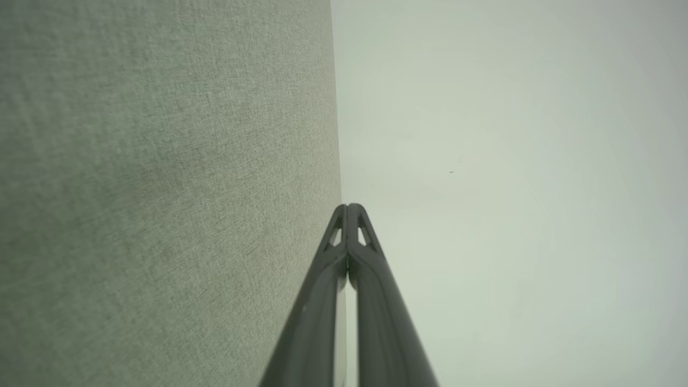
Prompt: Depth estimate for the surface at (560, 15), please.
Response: 0.347 m

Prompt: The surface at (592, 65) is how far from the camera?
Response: 0.359 m

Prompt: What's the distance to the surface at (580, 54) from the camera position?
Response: 0.356 m

